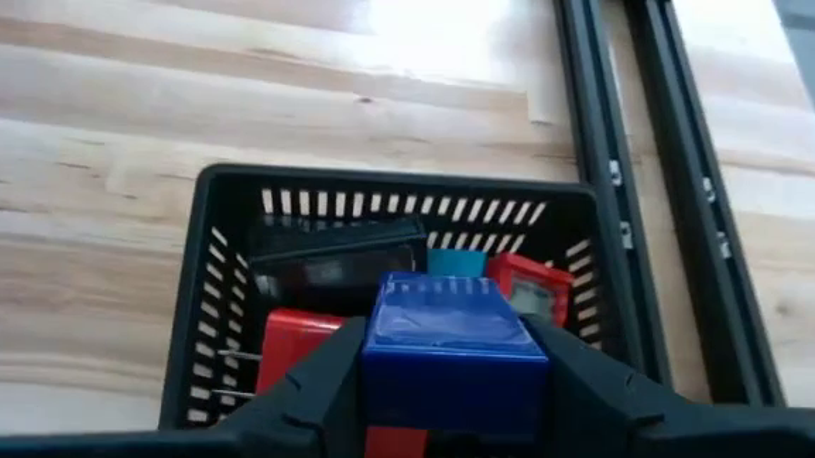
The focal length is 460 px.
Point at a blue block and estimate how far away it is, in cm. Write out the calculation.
Position in the image: (452, 359)
Edges: (365, 347), (547, 360)
Size in the image = sqrt((547 - 365)^2 + (360 - 347)^2) = 182 px
Physical size: about 3.5 cm
Distance = focal length * physical size / size in the image = 460 * 3.5 / 182 = 8.8 cm
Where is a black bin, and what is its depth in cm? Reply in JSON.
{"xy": [531, 219], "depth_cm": 19.6}
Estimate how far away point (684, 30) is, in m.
0.320
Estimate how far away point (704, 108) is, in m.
0.295
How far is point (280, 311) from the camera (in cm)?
14.9
